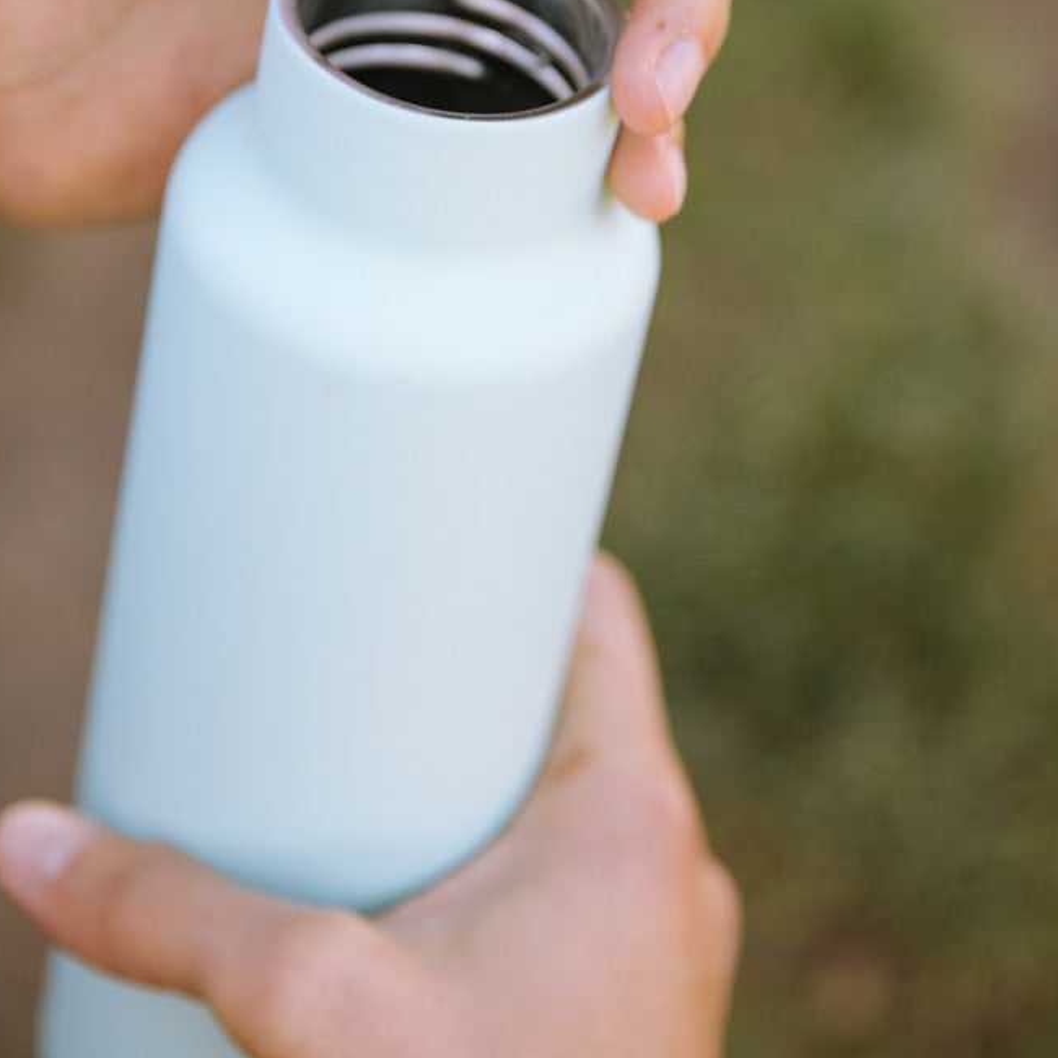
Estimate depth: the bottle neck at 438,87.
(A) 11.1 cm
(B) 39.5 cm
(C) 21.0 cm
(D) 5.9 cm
(B)
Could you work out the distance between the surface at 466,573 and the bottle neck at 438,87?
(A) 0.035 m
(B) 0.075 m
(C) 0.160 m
(B)
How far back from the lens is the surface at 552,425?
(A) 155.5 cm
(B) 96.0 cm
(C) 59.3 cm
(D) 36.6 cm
(D)
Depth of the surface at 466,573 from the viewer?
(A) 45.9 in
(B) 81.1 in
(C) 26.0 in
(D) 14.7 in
(D)
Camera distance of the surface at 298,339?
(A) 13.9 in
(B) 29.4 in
(A)
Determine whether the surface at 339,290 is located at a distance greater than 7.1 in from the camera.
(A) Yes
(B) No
(A)
